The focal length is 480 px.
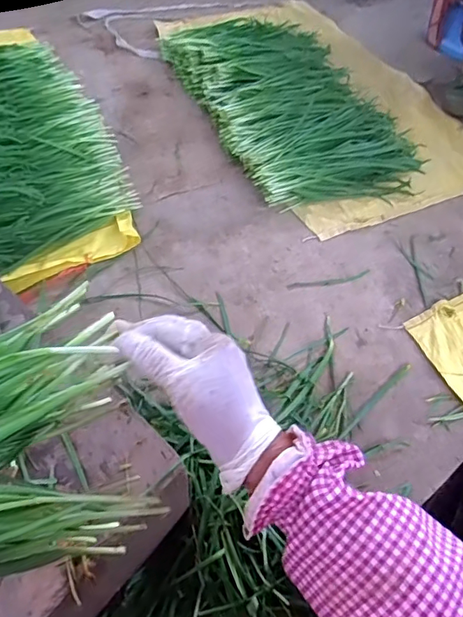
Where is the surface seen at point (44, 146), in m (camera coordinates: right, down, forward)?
(-0.375, -0.325, 0.968)

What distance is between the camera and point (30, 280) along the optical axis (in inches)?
34.03

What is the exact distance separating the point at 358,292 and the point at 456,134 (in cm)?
58.5

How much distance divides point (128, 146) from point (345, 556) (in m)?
1.06

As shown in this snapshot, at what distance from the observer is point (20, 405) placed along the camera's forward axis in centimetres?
31.4

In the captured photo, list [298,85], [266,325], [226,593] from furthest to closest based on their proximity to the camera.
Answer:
[298,85] > [266,325] > [226,593]

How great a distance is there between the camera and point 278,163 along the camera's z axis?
1030 mm

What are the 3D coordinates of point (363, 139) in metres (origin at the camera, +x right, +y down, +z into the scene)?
(0.302, -0.387, 1.105)

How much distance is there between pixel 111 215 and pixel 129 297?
0.20 m

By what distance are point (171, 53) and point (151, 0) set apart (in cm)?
45.2

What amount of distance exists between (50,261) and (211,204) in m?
0.36

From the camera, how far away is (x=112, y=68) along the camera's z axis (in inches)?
51.87

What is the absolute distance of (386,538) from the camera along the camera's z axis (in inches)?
11.20

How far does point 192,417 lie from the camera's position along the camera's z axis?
301 mm

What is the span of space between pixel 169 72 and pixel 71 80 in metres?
0.28

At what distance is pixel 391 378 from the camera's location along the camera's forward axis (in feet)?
2.68

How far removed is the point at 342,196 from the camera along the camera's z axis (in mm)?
1051

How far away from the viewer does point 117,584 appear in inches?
23.98

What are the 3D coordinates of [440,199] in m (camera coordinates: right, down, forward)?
(0.469, -0.244, 1.077)

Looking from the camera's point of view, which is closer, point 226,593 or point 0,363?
point 0,363

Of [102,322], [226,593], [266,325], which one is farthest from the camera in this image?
[266,325]

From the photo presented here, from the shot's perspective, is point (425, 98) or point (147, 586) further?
point (425, 98)

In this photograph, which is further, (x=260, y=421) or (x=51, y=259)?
(x=51, y=259)
